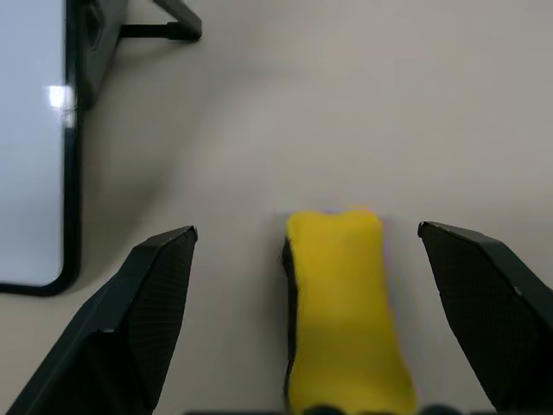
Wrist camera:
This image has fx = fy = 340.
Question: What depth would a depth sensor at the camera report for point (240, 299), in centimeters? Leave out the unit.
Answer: 12.4

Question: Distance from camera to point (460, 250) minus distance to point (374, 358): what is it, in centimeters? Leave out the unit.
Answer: -2.4

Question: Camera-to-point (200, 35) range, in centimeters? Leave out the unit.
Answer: 15.5

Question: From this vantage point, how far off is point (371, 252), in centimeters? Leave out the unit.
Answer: 11.9

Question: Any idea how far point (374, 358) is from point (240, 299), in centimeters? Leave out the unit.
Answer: 4.9

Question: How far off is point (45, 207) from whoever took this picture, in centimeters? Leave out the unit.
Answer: 11.3

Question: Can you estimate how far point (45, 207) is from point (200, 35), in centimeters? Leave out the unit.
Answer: 9.9

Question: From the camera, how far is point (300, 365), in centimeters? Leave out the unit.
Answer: 10.4

